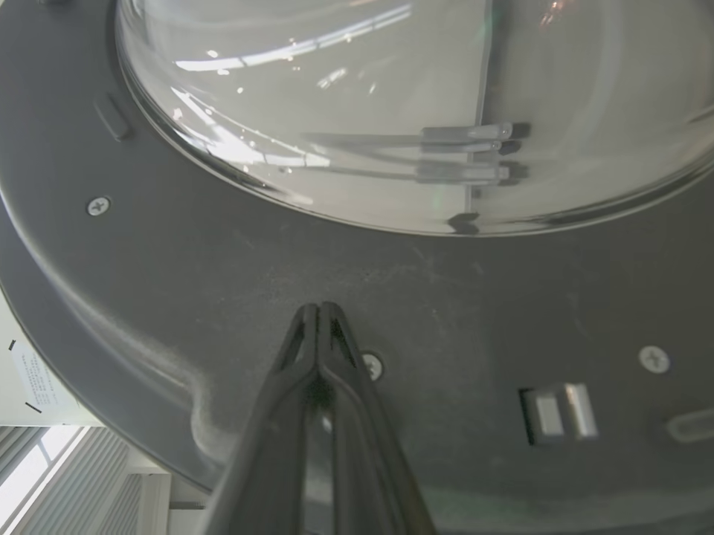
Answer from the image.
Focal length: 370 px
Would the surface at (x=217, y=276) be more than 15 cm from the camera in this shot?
No
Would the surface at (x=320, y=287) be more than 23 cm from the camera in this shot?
No
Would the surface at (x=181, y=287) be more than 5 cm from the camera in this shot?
Yes
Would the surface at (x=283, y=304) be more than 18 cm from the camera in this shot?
No
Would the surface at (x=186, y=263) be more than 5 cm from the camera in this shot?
Yes
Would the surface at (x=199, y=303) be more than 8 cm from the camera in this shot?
Yes
